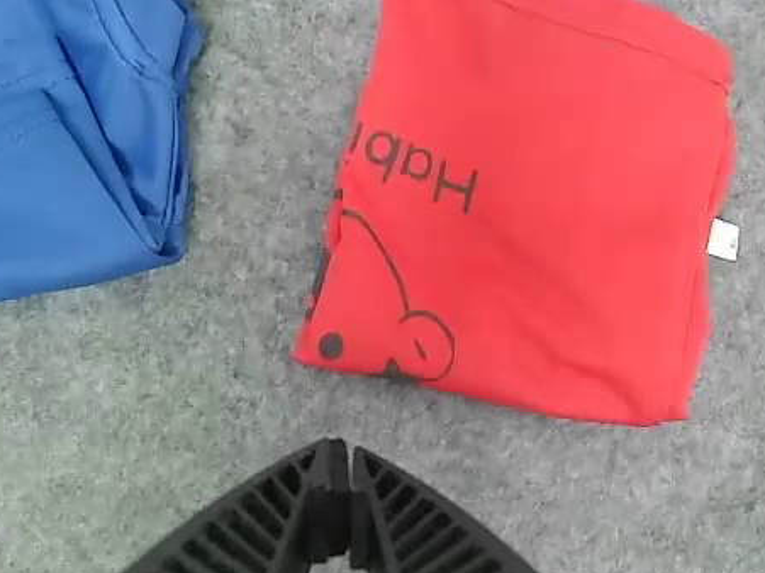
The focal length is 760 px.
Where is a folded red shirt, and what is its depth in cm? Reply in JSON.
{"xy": [536, 236], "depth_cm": 29.4}
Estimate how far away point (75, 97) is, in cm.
26.0
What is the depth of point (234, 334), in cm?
28.4
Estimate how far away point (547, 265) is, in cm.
29.3
